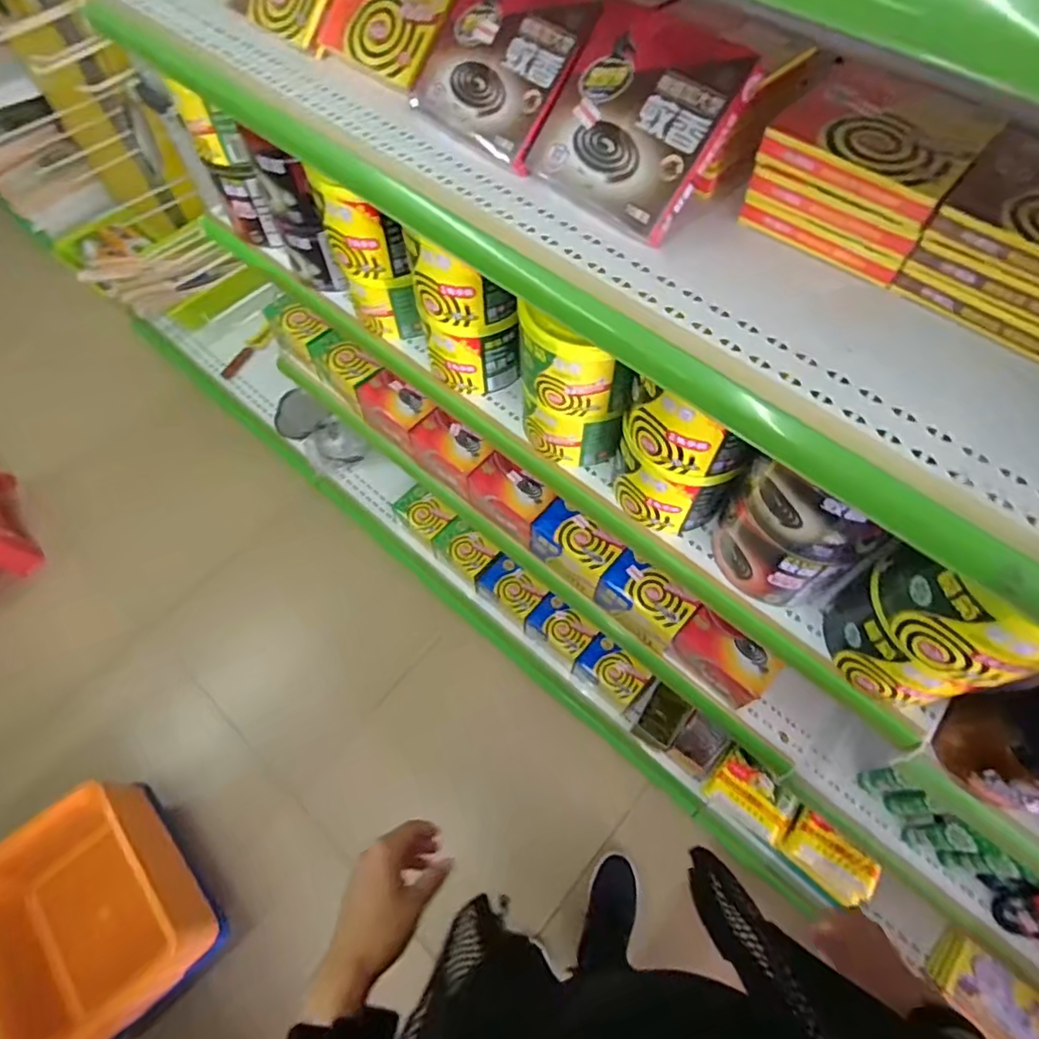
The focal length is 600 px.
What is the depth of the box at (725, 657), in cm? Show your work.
Edges: (682, 627), (765, 692)
True span ~ 16.2 cm
Apparent span = sqrt((765 - 682)**2 + (692 - 627)**2) = 105 px
Distance = focal length * true span / apparent span = 600 * 16.2 / 105 = 92.6 cm
